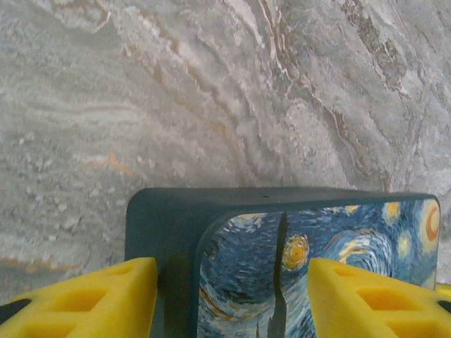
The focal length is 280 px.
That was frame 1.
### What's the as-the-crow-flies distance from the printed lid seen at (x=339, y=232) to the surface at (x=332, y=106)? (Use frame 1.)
approx. 145 millimetres

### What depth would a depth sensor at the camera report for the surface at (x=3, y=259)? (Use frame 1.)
approx. 109 millimetres

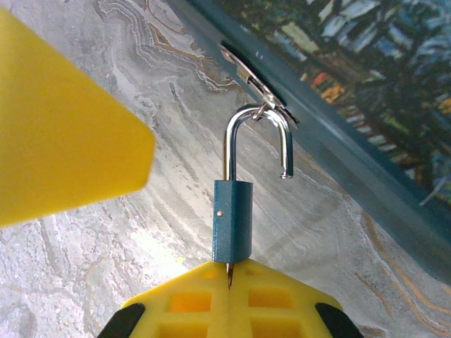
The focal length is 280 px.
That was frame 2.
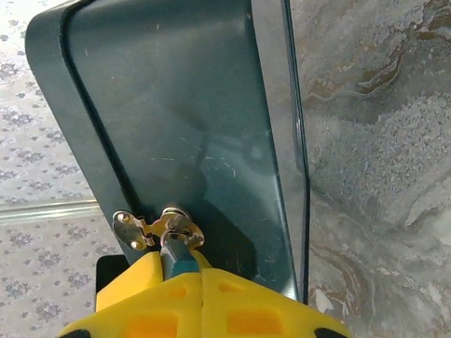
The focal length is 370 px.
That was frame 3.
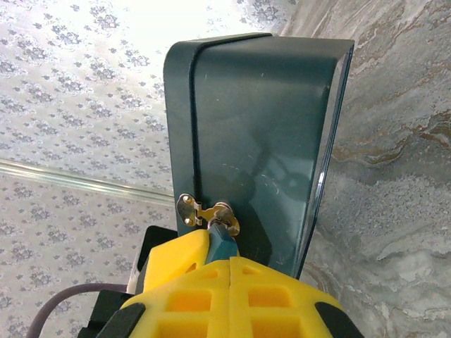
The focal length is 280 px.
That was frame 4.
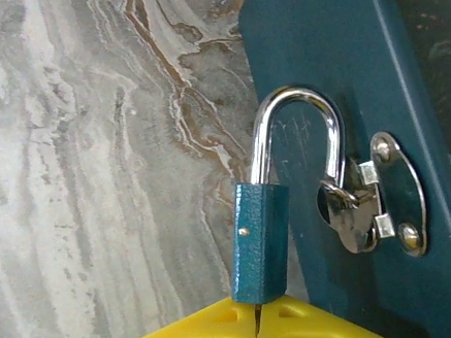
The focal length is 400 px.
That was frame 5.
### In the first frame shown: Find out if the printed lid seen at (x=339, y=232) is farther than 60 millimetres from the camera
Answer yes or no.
yes

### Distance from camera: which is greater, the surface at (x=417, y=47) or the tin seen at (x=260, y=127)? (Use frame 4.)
the surface at (x=417, y=47)

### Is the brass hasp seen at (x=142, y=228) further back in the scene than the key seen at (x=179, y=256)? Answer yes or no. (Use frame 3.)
yes

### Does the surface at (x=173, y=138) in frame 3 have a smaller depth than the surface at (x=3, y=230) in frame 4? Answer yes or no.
yes

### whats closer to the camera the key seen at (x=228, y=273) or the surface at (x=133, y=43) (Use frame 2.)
the key seen at (x=228, y=273)

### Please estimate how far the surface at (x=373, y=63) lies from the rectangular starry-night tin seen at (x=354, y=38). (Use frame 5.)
approx. 8 millimetres

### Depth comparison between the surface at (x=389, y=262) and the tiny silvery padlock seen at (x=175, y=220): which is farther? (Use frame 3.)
the surface at (x=389, y=262)

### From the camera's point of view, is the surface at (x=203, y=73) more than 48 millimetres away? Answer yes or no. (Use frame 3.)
yes

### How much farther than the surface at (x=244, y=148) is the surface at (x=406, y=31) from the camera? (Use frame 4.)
approx. 89 millimetres

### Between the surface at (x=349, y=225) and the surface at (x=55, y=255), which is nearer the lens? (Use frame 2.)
the surface at (x=349, y=225)

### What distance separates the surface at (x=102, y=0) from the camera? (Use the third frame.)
approx. 116 millimetres

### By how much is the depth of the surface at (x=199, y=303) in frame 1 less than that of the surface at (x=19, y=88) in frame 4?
532 millimetres

